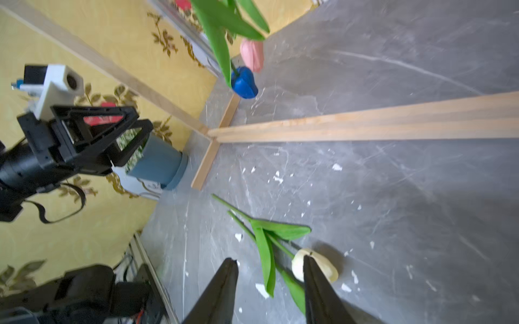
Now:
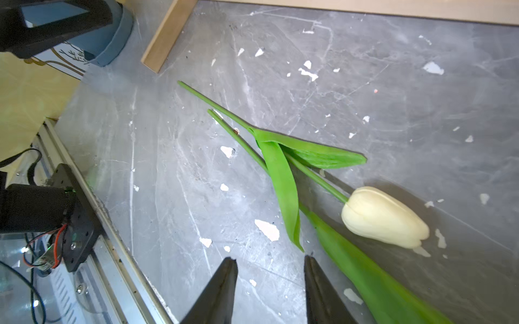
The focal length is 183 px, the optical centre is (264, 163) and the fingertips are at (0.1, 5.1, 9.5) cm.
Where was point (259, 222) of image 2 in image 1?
[258, 285]
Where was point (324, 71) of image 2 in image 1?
[286, 177]
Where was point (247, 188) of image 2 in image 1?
[250, 261]
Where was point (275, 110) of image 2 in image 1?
[263, 205]
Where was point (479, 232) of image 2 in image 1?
[373, 268]
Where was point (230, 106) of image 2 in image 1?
[239, 206]
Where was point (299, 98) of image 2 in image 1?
[274, 195]
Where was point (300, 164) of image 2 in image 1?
[274, 239]
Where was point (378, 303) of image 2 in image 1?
out of view
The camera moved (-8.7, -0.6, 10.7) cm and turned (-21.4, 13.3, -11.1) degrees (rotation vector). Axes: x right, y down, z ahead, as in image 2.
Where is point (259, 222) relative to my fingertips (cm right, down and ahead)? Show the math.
Match in image 1: (258, 285)
Lens distortion: small
With the camera's turn undone = (258, 285) rotated by (21.4, -13.3, 11.1) degrees = (203, 199)
Parallax in x = 203 − 259 = -56 px
Pixels from centre = 203 − 264 = -61 px
Depth = (focal length × move right − pixels from centre × move ahead) ÷ parallax = (183 × (-8.7) − (-61) × 10.7) ÷ (-56) = (-1592.1 − (-652.7)) ÷ (-56) = -939.4 ÷ (-56) = 16.8 cm
Right of the camera ≈ -0.5 cm
Down from the camera ≈ 5.1 cm
Offset = (right, down, depth) − fingertips = (-0.5, 5.1, 16.8) − (0.1, 5.1, 9.5) = (-0.6, 0.0, 7.3) cm
Between the fingers? no
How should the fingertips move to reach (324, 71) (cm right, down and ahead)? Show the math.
Match in image 1: (286, 177)
Lens distortion: small
With the camera's turn undone = (286, 177) rotated by (21.4, -13.3, 11.1) degrees = (247, 107)
Parallax in x = 247 − 324 = -77 px
Pixels from centre = 247 − 264 = -17 px
Depth = (focal length × move right − pixels from centre × move ahead) ÷ parallax = (183 × (-8.7) − (-17) × 10.7) ÷ (-77) = (-1592.1 − (-181.9)) ÷ (-77) = -1410.2 ÷ (-77) = 18.3 cm
Right of the camera ≈ 6.0 cm
Down from the camera ≈ -8.5 cm
Offset = (right, down, depth) − fingertips = (6.0, -8.5, 18.3) − (0.1, 5.1, 9.5) = (5.9, -13.6, 8.8) cm
Between the fingers? no
